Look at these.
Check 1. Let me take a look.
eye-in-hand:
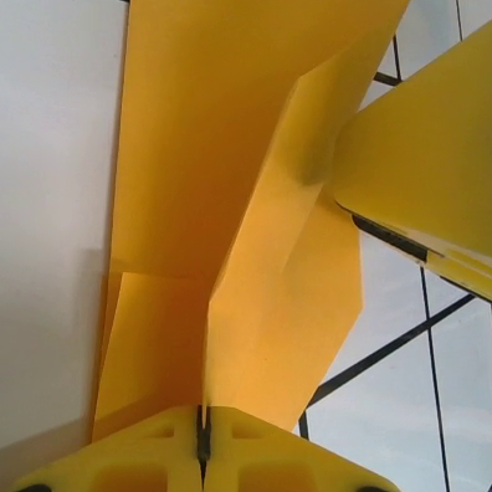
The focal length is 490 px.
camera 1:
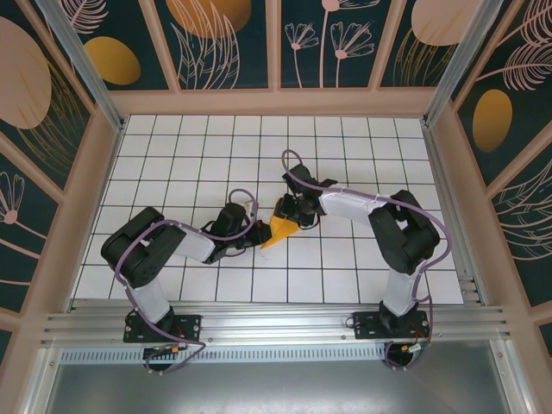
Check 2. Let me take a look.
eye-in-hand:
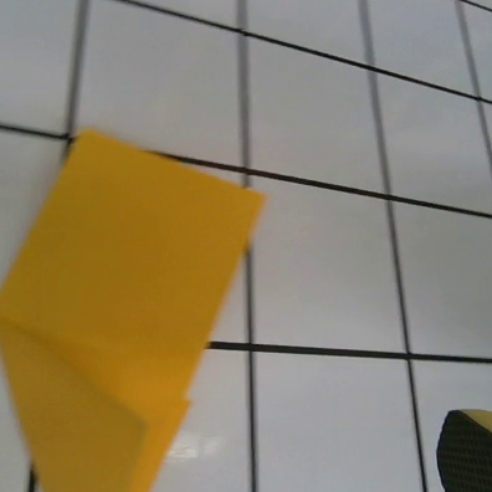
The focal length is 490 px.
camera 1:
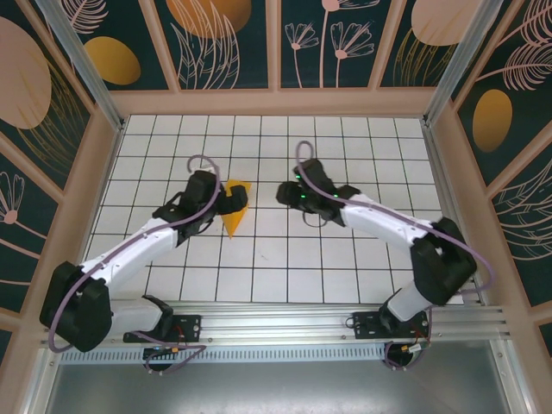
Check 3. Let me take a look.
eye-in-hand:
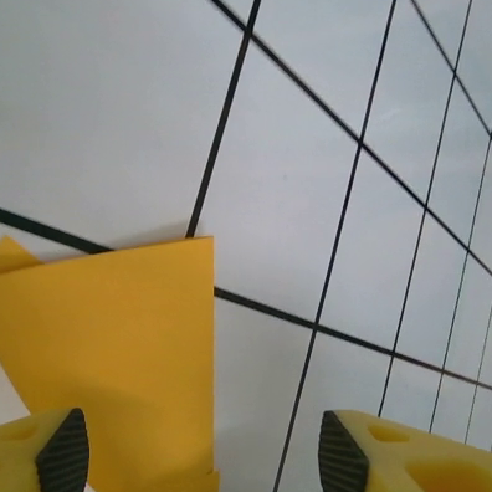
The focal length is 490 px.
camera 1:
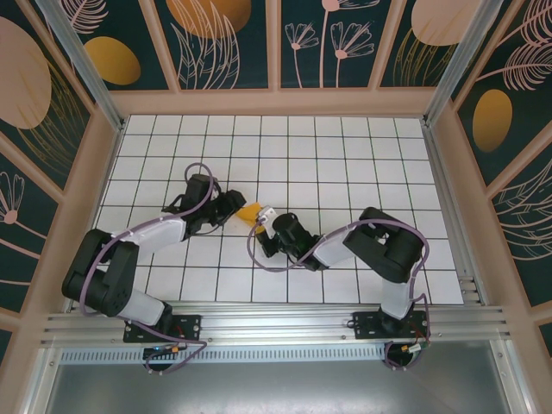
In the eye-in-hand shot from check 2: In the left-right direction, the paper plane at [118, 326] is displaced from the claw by 4cm left.
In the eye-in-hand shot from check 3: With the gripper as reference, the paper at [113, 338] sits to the left.
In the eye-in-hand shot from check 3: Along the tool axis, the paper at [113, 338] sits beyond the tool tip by 6cm.
